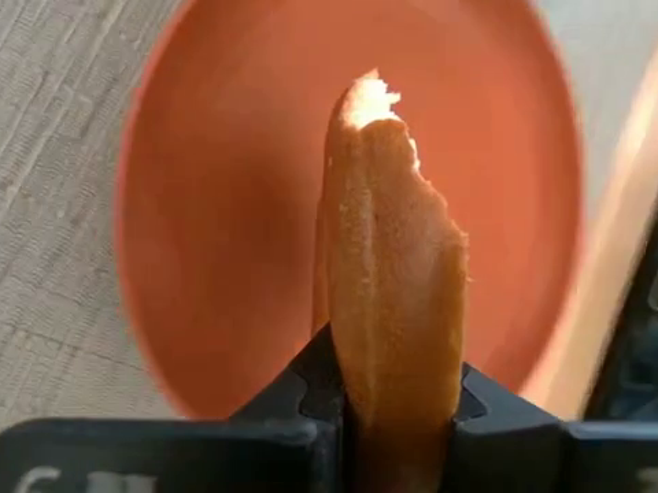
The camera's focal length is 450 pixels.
- Please tell me the depth of the spot at pixel (58, 99) as seen from the camera. (in m)
- The spot at pixel (58, 99) sits about 0.125 m away.
- What's the distance to the spot at pixel (468, 65) from the camera position (m)?
- It's roughly 0.181 m from the lens.
- What's the distance to the spot at pixel (305, 389) from the camera position (m)?
- Roughly 0.066 m from the viewpoint.
- Order the spot at pixel (189, 128) and the spot at pixel (313, 85) by distance to the camera: which is closest?
- The spot at pixel (189, 128) is closest.
- Roughly how far is the spot at pixel (305, 389) from the spot at pixel (189, 128) in the actual scene (m)?
- Around 0.092 m.
- From the camera, how far is the spot at pixel (573, 201) (m)?
- About 0.202 m.
